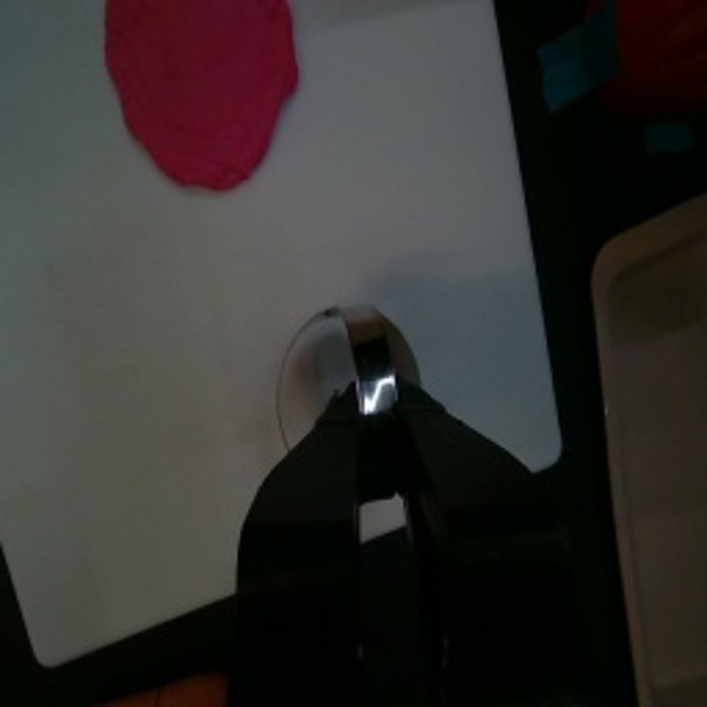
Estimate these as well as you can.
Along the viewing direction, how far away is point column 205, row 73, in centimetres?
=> 19.4 cm
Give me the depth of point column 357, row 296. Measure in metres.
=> 0.216 m
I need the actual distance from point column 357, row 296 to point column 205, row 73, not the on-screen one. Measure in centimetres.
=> 10.4 cm
